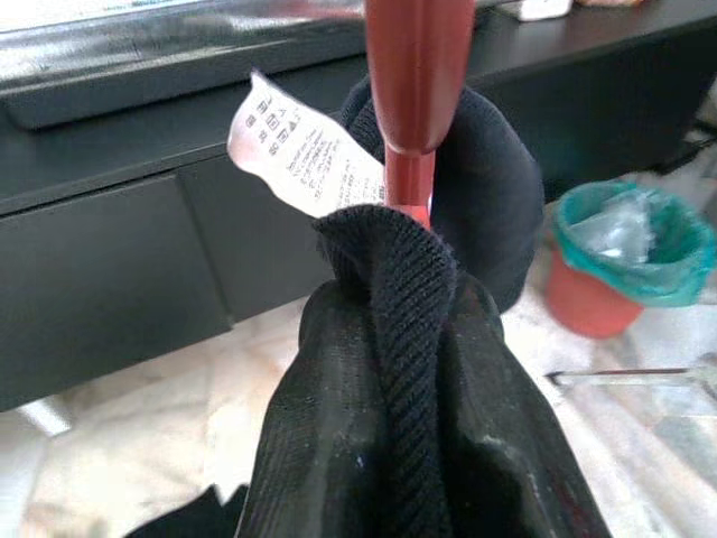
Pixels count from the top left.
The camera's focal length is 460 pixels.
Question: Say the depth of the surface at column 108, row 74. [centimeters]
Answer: 57 cm or so.

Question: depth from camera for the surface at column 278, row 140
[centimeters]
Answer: It's roughly 11 cm from the lens.

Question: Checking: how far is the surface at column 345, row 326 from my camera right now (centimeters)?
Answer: I'd estimate 7 cm.

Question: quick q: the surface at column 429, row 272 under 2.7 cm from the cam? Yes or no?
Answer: No.

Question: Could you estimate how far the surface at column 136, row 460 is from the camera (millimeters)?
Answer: I'd estimate 802 mm.

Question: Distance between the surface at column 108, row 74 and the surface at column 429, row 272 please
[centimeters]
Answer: Estimated: 65 cm.

